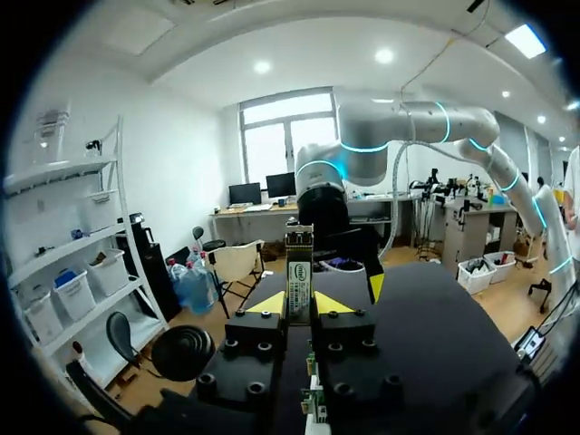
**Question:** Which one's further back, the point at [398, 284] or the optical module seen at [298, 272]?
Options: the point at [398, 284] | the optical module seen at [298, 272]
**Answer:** the point at [398, 284]

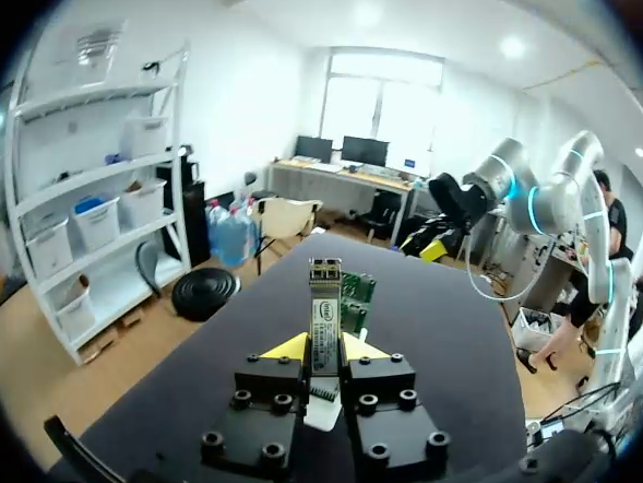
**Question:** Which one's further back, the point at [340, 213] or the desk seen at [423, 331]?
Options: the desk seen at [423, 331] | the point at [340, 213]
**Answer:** the point at [340, 213]

